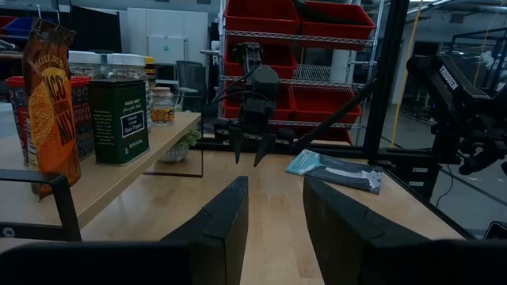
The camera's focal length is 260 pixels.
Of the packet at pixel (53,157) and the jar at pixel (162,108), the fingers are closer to the packet.
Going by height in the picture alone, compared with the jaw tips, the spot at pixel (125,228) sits lower.
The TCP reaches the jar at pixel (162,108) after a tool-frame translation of 6.2 inches left, 1.1 inches down and 11.9 inches forward.
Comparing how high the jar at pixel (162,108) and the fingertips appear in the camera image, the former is higher.
